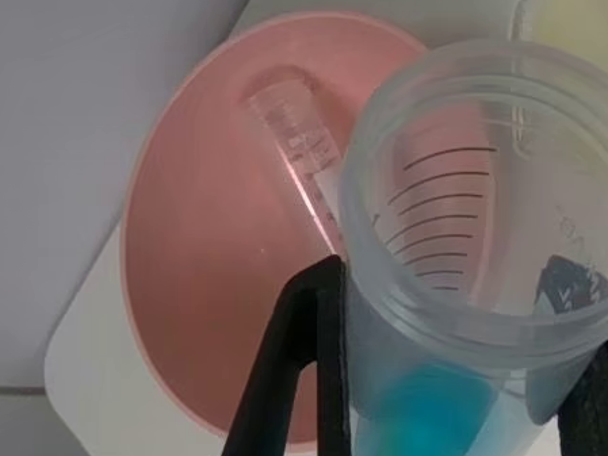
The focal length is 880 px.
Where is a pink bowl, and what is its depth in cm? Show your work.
Location: (221, 238)
Edges: (146, 145), (316, 234)
Span in the image = √((316 - 146)² + (234 - 145)²) = 192 px
True span ≈ 7.6 cm
Distance = focal length × true span / span in the image = 880 × 7.6 / 192 = 34.8 cm
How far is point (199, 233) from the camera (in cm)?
34.9
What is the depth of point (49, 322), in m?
0.442
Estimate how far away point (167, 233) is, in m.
0.340
